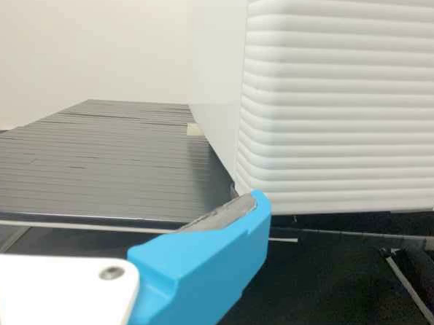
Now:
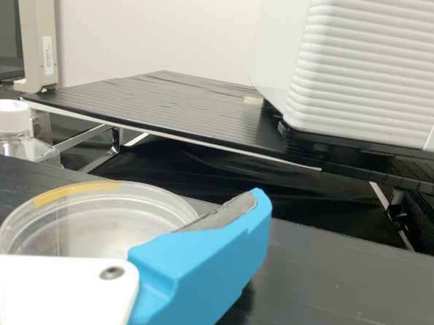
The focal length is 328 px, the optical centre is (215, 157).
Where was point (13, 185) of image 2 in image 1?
out of view
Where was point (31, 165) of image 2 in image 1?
out of view
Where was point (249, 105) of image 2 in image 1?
[193, 138]
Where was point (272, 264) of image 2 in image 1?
out of view
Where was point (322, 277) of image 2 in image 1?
out of view
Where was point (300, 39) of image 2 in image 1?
[243, 80]
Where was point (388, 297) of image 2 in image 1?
out of view
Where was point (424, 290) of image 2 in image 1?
out of view
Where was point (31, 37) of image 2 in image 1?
out of view
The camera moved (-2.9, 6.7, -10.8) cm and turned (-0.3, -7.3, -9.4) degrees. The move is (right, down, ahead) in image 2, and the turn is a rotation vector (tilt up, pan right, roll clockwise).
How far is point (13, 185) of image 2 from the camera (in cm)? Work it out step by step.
Same point in image 1: out of view, so can't triangulate
Depth ~ 22.0 cm
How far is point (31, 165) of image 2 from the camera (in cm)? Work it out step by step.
Same point in image 1: out of view, so can't triangulate
Depth ~ 25.2 cm
